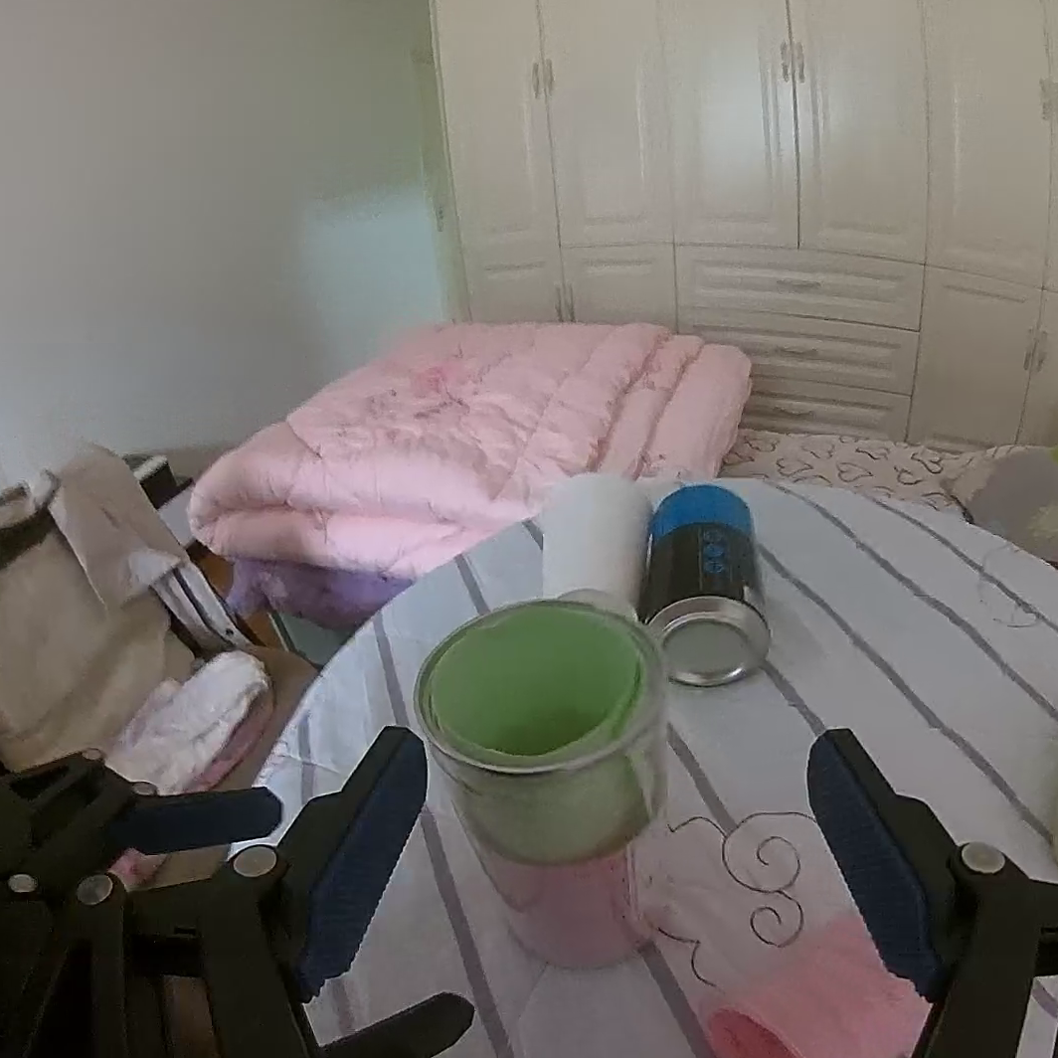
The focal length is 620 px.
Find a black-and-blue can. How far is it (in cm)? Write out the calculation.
Location: (700, 586)
Endpoints: (642, 594), (758, 576)
Apparent span = sqrt((758 - 642)^2 + (594 - 576)^2) = 117 px
Actual span ≈ 6.1 cm
Depth = focal length * actual span / apparent span = 620 * 6.1 / 117 = 32.3 cm
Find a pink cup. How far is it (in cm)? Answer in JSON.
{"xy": [832, 1017], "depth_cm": 13.5}
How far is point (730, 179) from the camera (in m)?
1.53
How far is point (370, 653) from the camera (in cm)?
35.6
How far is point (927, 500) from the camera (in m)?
1.23
